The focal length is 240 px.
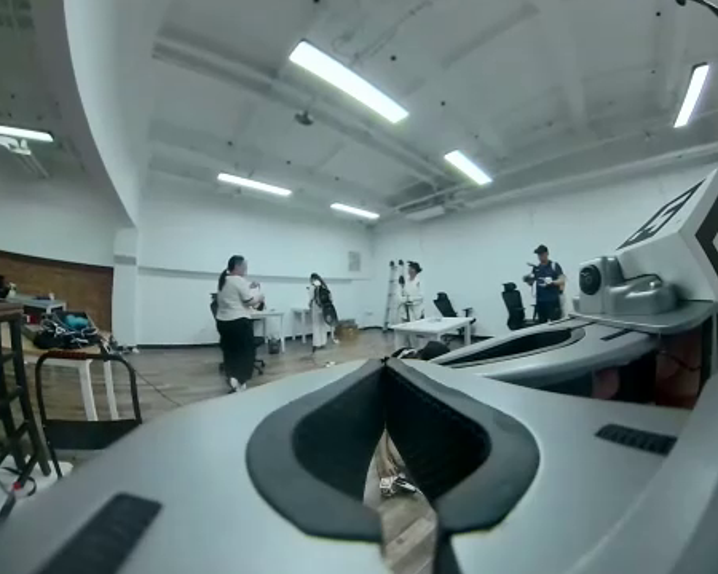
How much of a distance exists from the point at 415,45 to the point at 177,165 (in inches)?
168.12

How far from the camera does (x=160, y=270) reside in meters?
3.83

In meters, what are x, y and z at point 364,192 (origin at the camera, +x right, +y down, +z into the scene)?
(0.109, -2.079, 5.037)

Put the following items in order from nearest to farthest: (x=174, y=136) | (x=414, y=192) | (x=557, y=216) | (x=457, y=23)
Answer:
(x=457, y=23)
(x=174, y=136)
(x=557, y=216)
(x=414, y=192)

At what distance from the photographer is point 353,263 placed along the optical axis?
6604 millimetres

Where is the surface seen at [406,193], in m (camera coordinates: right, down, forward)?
(1.070, -2.111, 5.152)

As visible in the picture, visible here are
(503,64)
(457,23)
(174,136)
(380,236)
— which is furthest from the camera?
(380,236)

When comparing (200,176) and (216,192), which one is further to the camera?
(216,192)

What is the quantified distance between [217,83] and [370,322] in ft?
21.00

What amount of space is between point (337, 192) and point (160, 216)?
345.4 cm

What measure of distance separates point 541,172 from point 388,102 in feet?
10.69

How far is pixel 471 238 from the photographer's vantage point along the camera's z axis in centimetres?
468.5

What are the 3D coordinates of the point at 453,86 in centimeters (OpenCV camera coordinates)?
(118.6, -248.3, 225.5)

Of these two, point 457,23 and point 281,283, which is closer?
point 457,23

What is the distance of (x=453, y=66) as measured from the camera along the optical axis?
1.91 m

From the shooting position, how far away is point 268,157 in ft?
12.03

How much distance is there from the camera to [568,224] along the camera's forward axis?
10.647ft

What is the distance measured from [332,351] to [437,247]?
125.69 inches

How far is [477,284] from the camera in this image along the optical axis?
4680 millimetres

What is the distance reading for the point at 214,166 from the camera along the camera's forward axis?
367.9cm

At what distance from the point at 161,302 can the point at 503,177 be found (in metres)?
6.70

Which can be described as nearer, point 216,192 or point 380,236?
point 216,192

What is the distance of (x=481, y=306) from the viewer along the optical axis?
4661mm
